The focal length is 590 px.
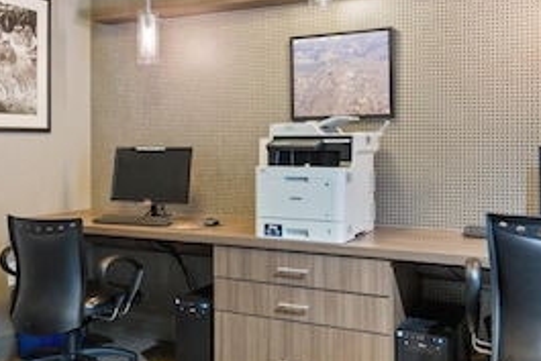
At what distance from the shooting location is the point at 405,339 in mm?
2663

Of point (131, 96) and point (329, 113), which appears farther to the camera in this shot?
point (131, 96)

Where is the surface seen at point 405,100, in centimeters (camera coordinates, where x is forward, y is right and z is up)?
(331, 74, 44)

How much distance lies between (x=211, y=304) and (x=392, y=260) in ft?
3.36

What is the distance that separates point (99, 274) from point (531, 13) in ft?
8.39

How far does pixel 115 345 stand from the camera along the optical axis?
3.92 metres

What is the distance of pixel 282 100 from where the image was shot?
3.62 meters

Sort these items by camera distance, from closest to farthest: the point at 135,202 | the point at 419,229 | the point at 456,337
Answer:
the point at 456,337 → the point at 419,229 → the point at 135,202

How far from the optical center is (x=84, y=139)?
420cm

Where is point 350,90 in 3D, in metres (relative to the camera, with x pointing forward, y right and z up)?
(3.41, 0.45, 0.51)

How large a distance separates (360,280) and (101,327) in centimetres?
224

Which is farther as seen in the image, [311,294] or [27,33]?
[27,33]

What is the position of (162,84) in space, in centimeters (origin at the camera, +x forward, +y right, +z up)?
(399, -74, 65)

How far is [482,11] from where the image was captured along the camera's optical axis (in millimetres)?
3110

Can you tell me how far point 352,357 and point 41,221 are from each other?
164 cm

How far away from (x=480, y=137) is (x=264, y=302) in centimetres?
141

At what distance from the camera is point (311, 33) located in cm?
352

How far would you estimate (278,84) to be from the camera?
3631 millimetres

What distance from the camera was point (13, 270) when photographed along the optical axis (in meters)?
3.10

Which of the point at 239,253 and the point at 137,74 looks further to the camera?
the point at 137,74

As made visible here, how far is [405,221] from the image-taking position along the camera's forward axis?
332 centimetres

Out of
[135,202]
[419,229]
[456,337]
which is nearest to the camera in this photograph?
[456,337]

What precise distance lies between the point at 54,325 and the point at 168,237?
70 cm
